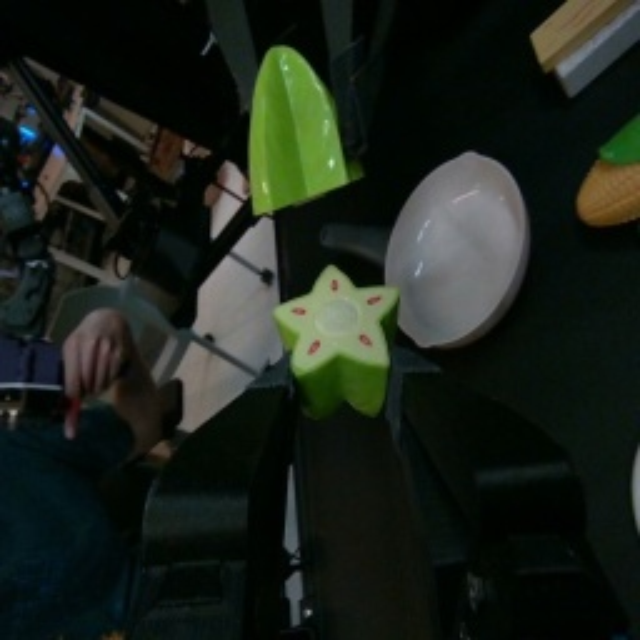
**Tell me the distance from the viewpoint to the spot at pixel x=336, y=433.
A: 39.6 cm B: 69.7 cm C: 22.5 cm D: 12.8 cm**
A

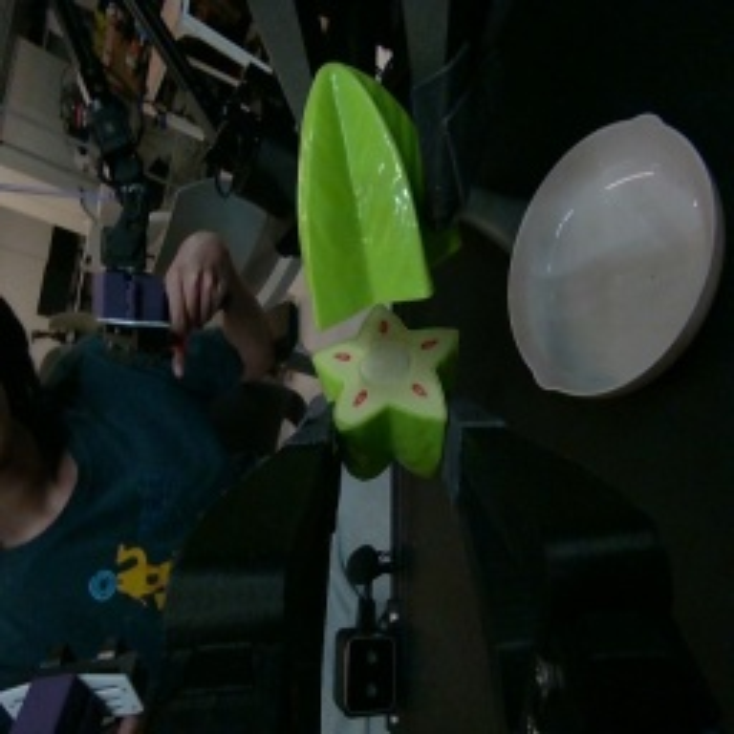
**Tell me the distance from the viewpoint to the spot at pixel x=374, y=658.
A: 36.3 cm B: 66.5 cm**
A

